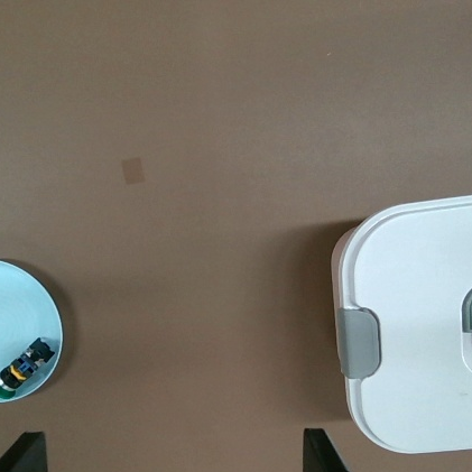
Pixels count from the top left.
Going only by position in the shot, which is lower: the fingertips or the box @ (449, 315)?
The fingertips.
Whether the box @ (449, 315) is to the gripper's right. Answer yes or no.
Yes.
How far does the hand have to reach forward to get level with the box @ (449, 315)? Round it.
Approx. 22 cm.
